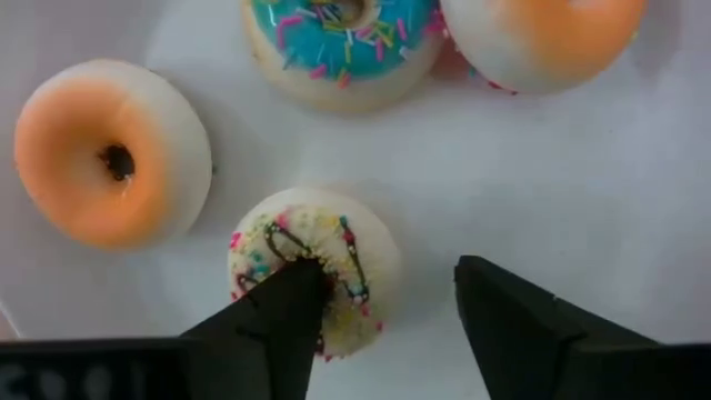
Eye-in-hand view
Question: If a scanner moves across this frame right to left, which of the orange donut at pixel x=539, y=45 or the sprinkled donut at pixel x=347, y=51 gets scanned earlier?
Answer: The orange donut.

Question: Would the left-right distance between the orange donut at pixel x=539, y=45 and the sprinkled donut at pixel x=347, y=51 start shrinking if the orange donut at pixel x=539, y=45 rolled toward the left of the picture?
Answer: Yes.

